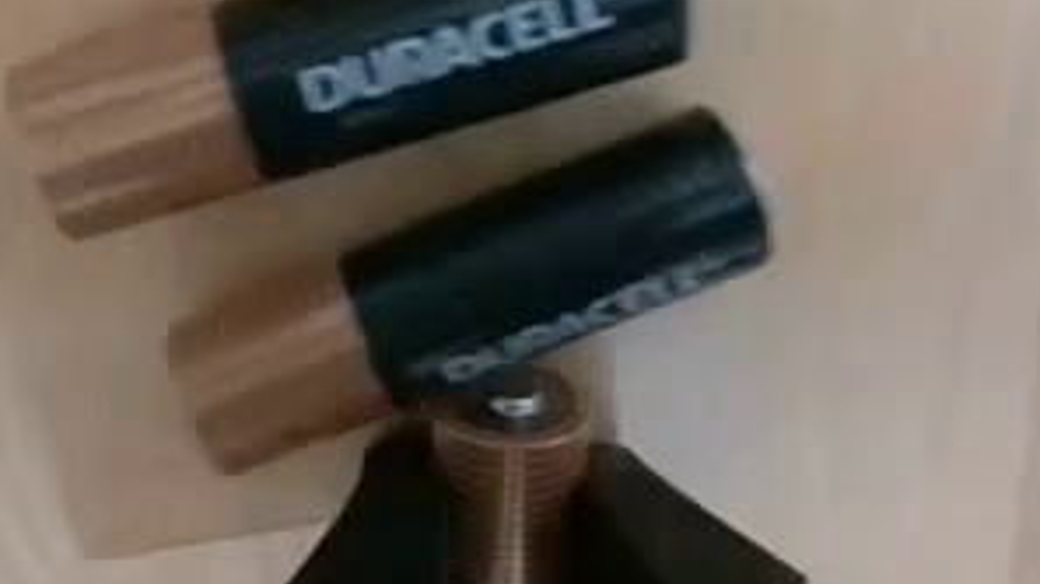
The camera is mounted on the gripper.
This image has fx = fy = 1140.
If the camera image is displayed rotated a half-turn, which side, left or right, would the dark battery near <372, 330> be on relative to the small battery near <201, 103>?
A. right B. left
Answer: B. left
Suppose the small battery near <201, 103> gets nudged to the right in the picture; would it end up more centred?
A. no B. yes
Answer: B. yes
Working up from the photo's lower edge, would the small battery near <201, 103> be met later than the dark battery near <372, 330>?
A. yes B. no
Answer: A. yes
